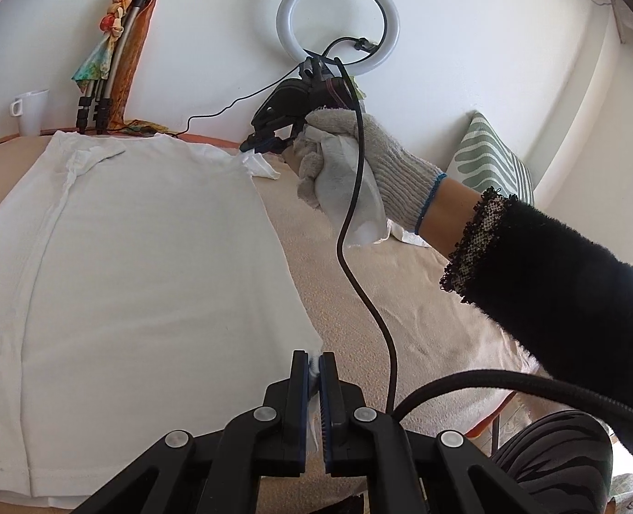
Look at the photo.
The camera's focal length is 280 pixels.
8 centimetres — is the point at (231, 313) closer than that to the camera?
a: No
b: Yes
a

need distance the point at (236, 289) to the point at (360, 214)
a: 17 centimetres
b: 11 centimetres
b

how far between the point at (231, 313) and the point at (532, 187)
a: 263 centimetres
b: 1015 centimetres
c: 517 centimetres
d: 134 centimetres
d

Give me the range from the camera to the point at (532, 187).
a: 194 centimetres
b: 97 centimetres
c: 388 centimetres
b

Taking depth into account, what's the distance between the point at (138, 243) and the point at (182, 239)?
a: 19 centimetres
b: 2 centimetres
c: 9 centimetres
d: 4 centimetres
d

